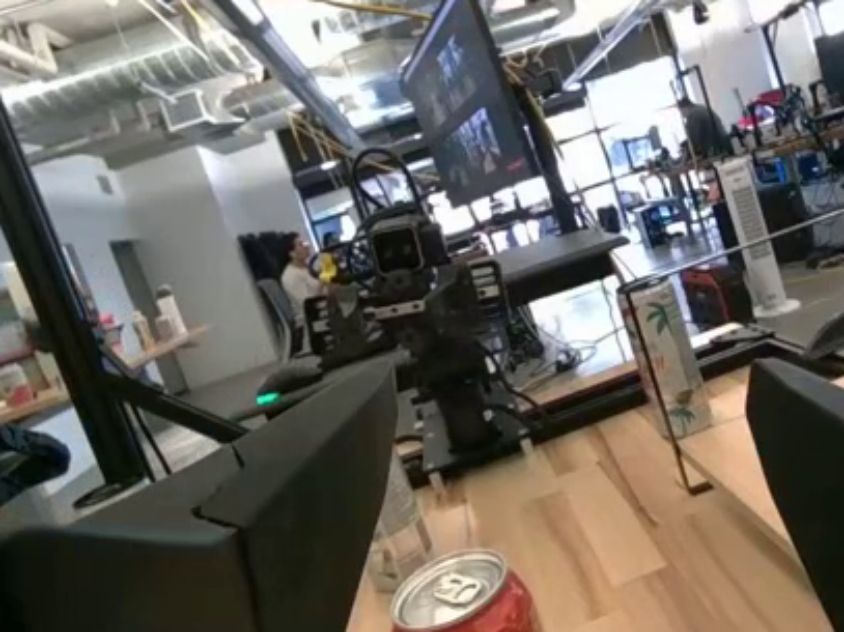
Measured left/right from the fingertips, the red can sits 3.3 centimetres to the left.
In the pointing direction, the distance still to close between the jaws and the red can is 12.0 centimetres.
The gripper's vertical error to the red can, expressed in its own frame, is 17.4 centimetres down.
